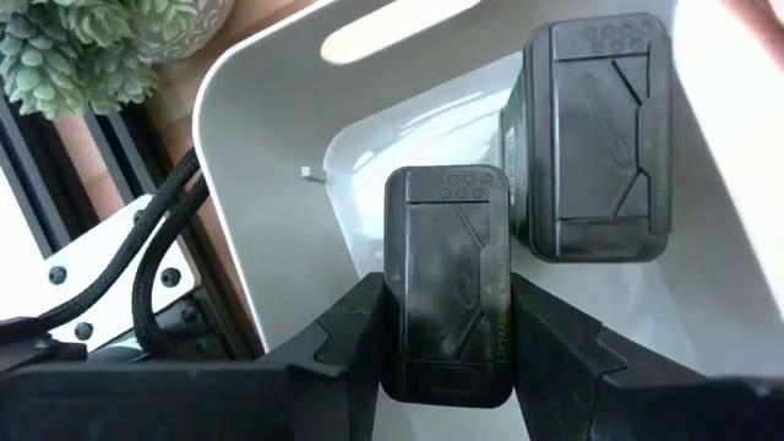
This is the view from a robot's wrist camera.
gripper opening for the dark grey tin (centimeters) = 2.9
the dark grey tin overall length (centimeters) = 5.6
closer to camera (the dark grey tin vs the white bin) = dark grey tin
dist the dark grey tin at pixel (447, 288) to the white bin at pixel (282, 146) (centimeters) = 9.9
